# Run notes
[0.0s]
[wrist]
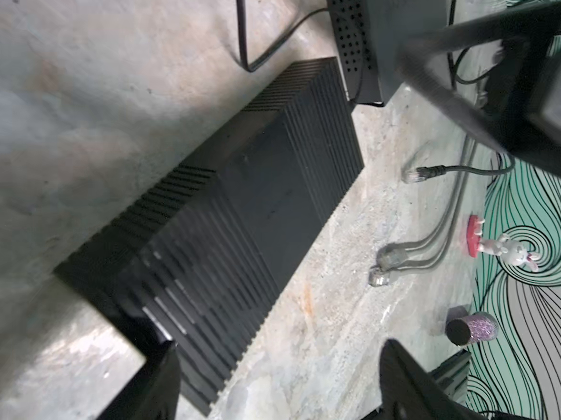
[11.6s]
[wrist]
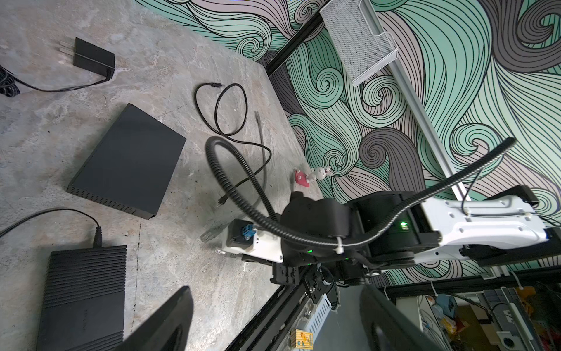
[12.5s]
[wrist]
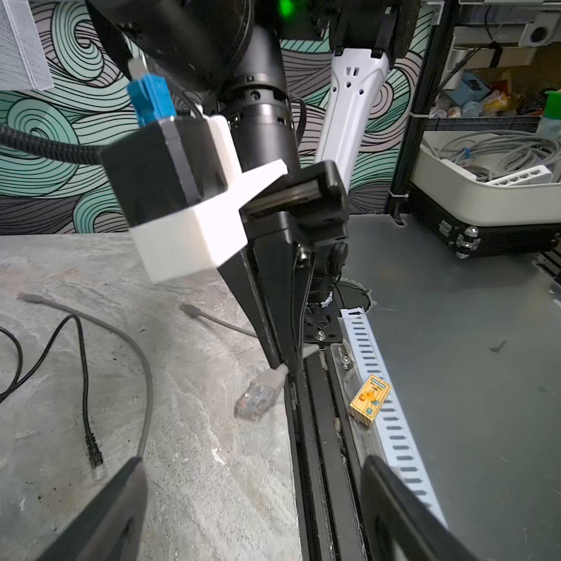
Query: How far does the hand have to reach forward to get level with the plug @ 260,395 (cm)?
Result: 4.5 centimeters
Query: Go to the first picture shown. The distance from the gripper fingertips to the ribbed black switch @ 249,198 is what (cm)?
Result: 5.0 centimeters
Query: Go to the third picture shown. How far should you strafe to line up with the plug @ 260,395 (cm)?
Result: 0.5 centimeters right
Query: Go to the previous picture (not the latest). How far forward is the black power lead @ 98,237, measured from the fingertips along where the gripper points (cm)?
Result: 13.0 centimeters
